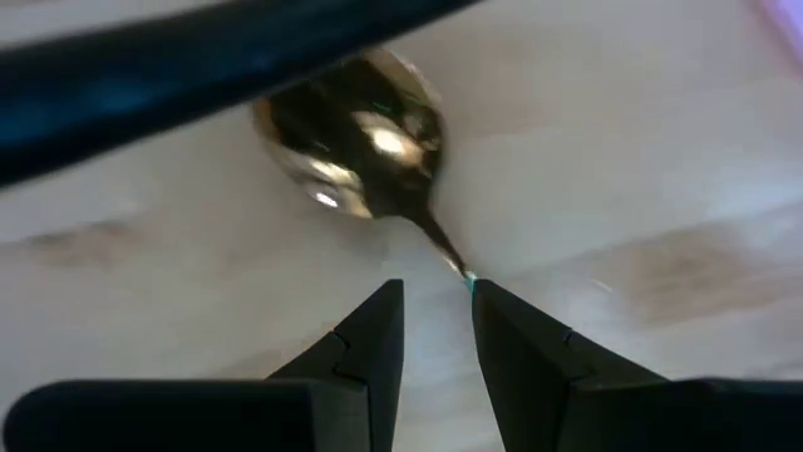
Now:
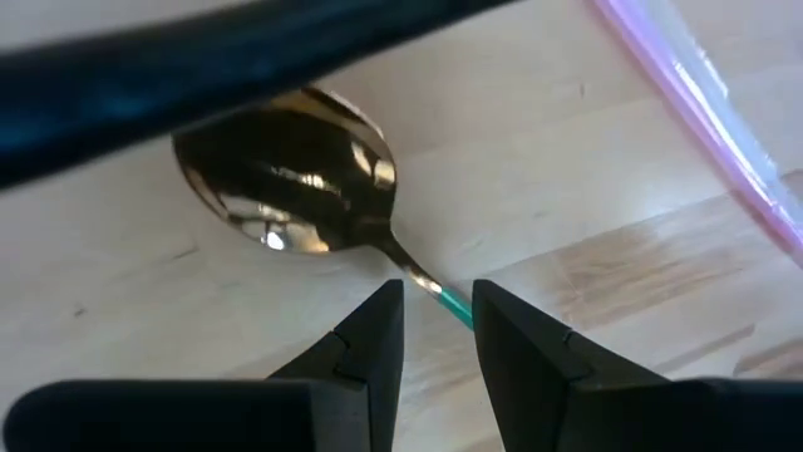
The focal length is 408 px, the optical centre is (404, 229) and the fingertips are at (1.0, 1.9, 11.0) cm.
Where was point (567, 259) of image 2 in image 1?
[628, 255]
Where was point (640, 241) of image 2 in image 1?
[719, 241]
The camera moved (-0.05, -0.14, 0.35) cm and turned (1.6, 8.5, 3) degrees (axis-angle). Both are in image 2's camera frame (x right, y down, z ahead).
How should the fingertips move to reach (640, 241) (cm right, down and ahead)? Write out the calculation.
Match in image 1: (719, 241)
Lens distortion: small
Corrected for the turn = (719, 241) rotated by (-1.6, -8.5, -3) degrees = (632, 237)
Parallax in x = 632 − 640 = -8 px, too small to triangulate
Depth by eye ≈ 15.2 cm
Right of the camera = (x − centre x) × depth ÷ focal length = (640 − 404) × 15.2 ÷ 408 = 8.8 cm
Down from the camera = (y − centre y) × depth ÷ focal length = (241 − 229) × 15.2 ÷ 408 = 0.4 cm
From the fingertips = (right, down, depth) − fingertips = (8.8, 0.4, 15.2) − (1.0, 1.9, 11.0) = (7.8, -1.5, 4.2) cm
Between the fingers? no
